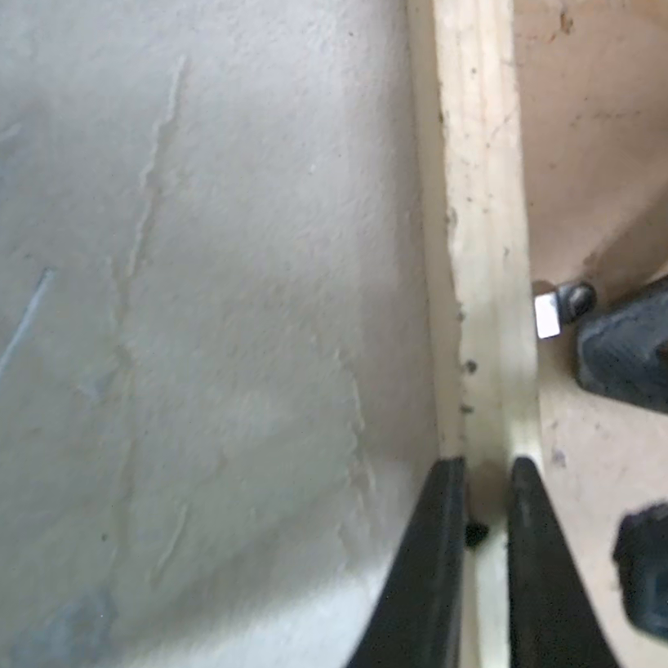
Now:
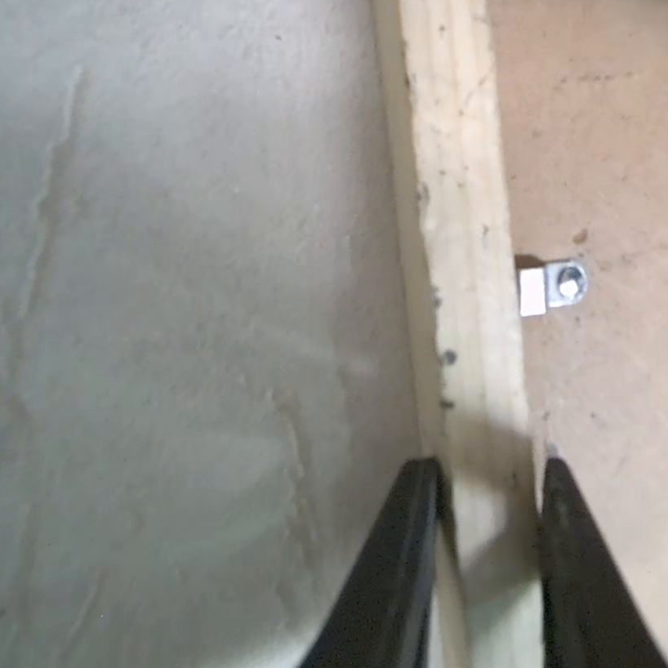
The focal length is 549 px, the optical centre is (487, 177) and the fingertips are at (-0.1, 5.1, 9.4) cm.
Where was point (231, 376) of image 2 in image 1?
[304, 335]
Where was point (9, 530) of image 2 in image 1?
[112, 463]
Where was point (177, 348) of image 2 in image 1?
[259, 308]
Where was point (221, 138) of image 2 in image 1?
[300, 122]
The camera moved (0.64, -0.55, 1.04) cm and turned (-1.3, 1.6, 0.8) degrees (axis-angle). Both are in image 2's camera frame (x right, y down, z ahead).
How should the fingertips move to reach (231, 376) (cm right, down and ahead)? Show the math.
In image 1: (304, 335)
Lens distortion: small
Corrected for the turn = (304, 335) rotated by (1.3, -1.6, -0.8) degrees = (290, 326)
Parallax in x = 290 - 231 = 59 px
Pixels from centre = 290 - 487 = -197 px
Depth = (focal length * move right - pixels from centre * move ahead) / parallax = (549 * 0.64 - (-197) * 1.04) / 59 = (351.36 - (-204.88)) / 59 = 556.24 / 59 = 9.4 cm
Right of the camera: about -4.4 cm
Down from the camera: about 3.2 cm
Offset = (right, down, depth) - fingertips = (-4.4, 3.2, 9.4) - (-0.1, 5.1, 9.4) = (-4.3, -1.9, 0.0) cm
Is that point where the fingertips would close? maybe
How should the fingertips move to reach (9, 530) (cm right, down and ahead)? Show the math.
In image 1: (112, 463)
Lens distortion: small
Corrected for the turn = (112, 463) rotated by (1.3, -1.6, -0.8) degrees = (98, 458)
Parallax in x = 98 - 9 = 89 px
Pixels from centre = 98 - 487 = -389 px
Depth = (focal length * move right - pixels from centre * move ahead) / parallax = (549 * 0.64 - (-389) * 1.04) / 89 = (351.36 - (-404.56)) / 89 = 755.92 / 89 = 8.5 cm
Right of the camera: about -7.4 cm
Down from the camera: about 5.1 cm
Offset = (right, down, depth) - fingertips = (-7.4, 5.1, 8.5) - (-0.1, 5.1, 9.4) = (-7.3, 0.0, -0.9) cm
Is that point where the fingertips would close? no
